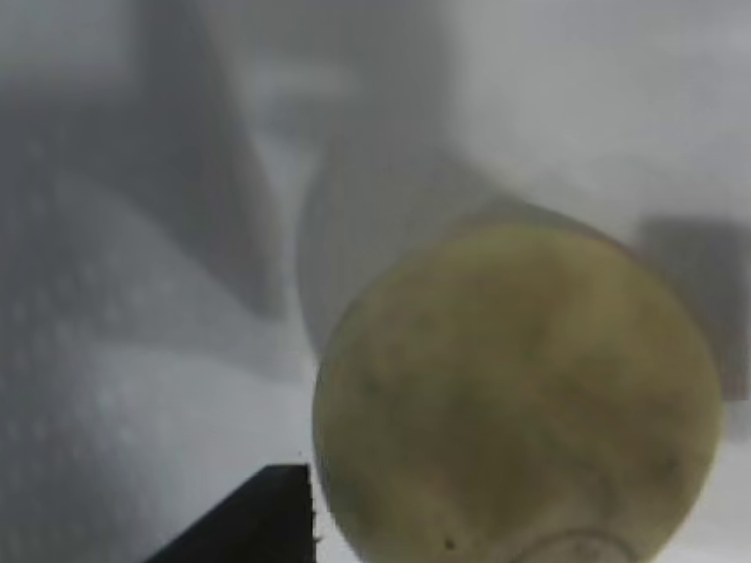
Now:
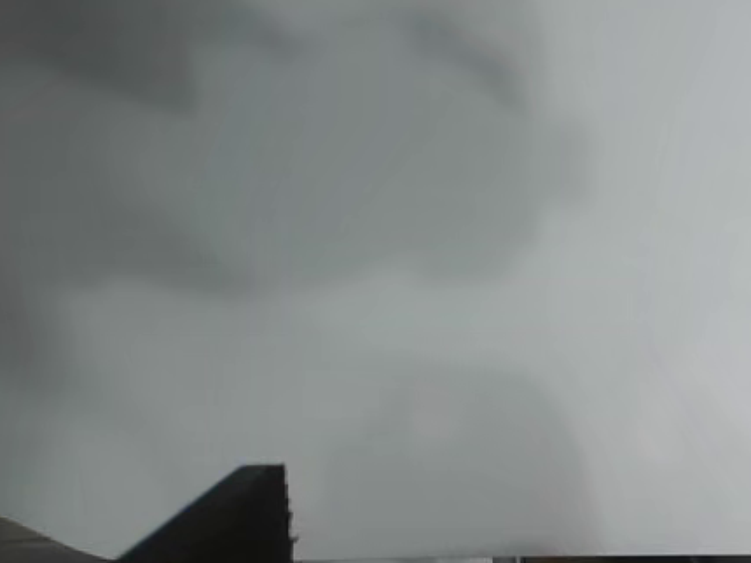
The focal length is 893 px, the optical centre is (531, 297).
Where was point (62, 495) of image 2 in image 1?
out of view
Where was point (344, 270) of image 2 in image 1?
out of view
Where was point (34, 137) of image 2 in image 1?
out of view
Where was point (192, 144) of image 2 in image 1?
out of view
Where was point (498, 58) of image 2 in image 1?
out of view
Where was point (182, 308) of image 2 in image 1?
out of view
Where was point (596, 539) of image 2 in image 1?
out of view
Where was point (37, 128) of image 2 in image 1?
out of view
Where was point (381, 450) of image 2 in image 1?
out of view
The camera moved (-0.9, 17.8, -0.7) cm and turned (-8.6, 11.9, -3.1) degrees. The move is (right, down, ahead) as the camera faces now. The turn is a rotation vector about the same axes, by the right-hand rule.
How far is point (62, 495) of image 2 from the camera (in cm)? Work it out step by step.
Match in image 1: out of view, so can't triangulate
Depth by eye ≈ 27.0 cm
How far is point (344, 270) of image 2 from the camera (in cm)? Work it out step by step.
Match in image 1: out of view, so can't triangulate
Depth by eye ≈ 24.1 cm
